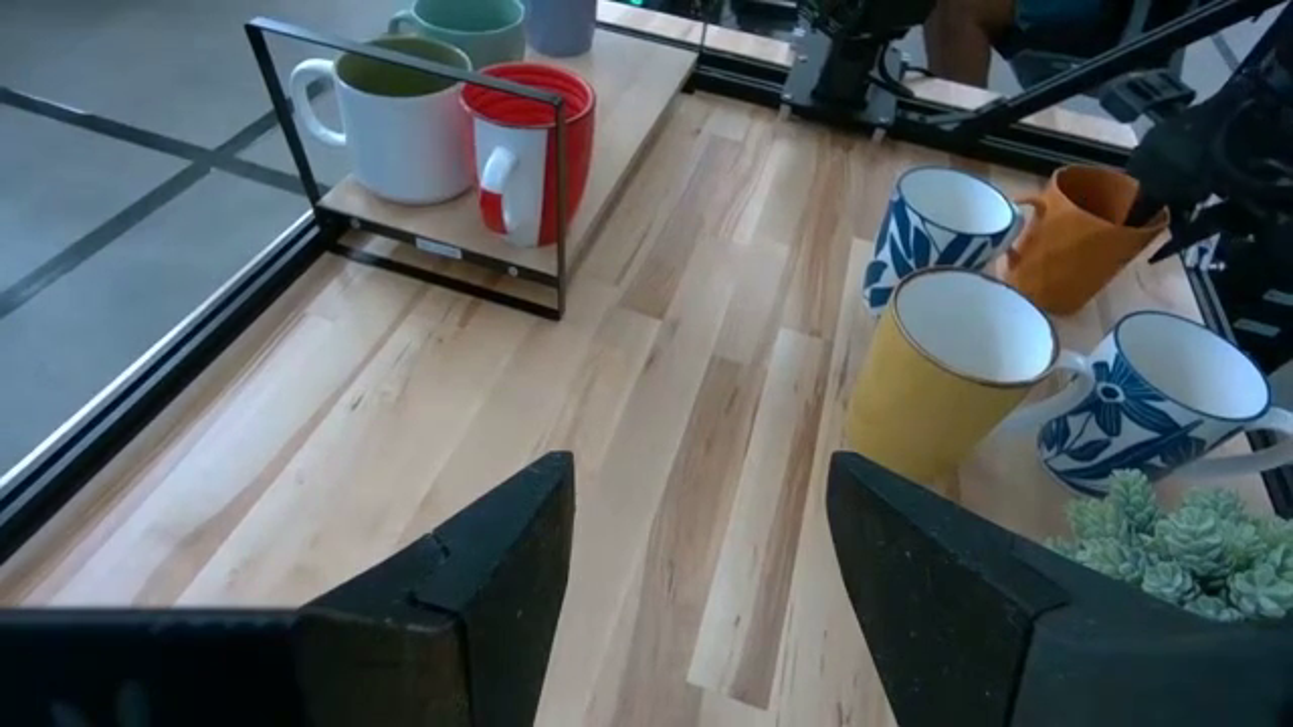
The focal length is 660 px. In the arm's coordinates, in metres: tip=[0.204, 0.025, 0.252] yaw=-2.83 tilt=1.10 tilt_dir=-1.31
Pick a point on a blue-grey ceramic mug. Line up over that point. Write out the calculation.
Blue-grey ceramic mug: at (954, 221)
Where the gripper would land: below the image
Gap right in the image ≈ 0.227 m
Gap up in the image ≈ 0.341 m
Image right, in the arm's axes = (cos(yaw), sin(yaw)) = (cos(-2.83), sin(-2.83)) = (-0.952, -0.307)
Image up, in the arm's axes = (-sin(yaw), cos(yaw)) = (0.307, -0.952)
Move = gap right × image right + gap up × image up = 0.227 × (-0.952, -0.307) + 0.341 × (0.307, -0.952) = (-0.111, -0.394) m
New position = tip + move = (0.204, 0.025) + (-0.111, -0.394) = (0.093, -0.369) m
Length of the move = √((-0.111)² + (-0.394)²) = 0.409 m
Lined up already (within 0.02 m)? 0.409 ≥ 0.02, so no
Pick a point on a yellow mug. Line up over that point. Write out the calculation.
Yellow mug: at (926, 374)
Where the gripper would land: below the image
Gap right in the image ≈ 0.155 m
Gap up in the image ≈ 0.179 m
Image right, in the arm's axes = (cos(yaw), sin(yaw)) = (cos(-2.83), sin(-2.83)) = (-0.952, -0.307)
Image up, in the arm's axes = (-sin(yaw), cos(yaw)) = (0.307, -0.952)
Move = gap right × image right + gap up × image up = 0.155 × (-0.952, -0.307) + 0.179 × (0.307, -0.952) = (-0.093, -0.218) m
New position = tip + move = (0.204, 0.025) + (-0.093, -0.218) = (0.111, -0.193) m
Length of the move = √((-0.093)² + (-0.218)²) = 0.237 m
Lined up already (within 0.02 m)? 0.237 ≥ 0.02, so no
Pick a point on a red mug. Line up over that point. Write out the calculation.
Red mug: at (514, 122)
Where the gripper would land: below the image
Gap right in the image ≈ -0.084 m
Gap up in the image ≈ 0.318 m
Image right, in the arm's axes = (cos(yaw), sin(yaw)) = (cos(-2.83), sin(-2.83)) = (-0.952, -0.307)
Image up, in the arm's axes = (-sin(yaw), cos(yaw)) = (0.307, -0.952)
Move = gap right × image right + gap up × image up = -0.084 × (-0.952, -0.307) + 0.318 × (0.307, -0.952) = (0.178, -0.277) m
New position = tip + move = (0.204, 0.025) + (0.178, -0.277) = (0.382, -0.252) m
Length of the move = √(0.178² + (-0.277)²) = 0.329 m
Lined up already (within 0.02 m)? 0.329 ≥ 0.02, so no
